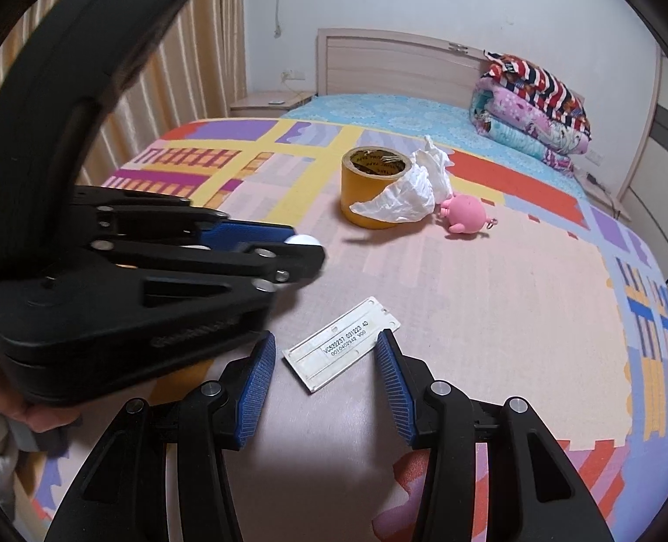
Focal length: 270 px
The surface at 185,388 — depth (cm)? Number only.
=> 10.9
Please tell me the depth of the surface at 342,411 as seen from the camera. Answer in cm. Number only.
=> 10.7
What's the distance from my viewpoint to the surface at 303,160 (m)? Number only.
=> 0.240
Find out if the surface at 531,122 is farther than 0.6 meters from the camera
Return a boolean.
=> True
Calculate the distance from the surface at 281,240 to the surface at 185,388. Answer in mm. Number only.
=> 97
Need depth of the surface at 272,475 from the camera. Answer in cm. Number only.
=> 8.7
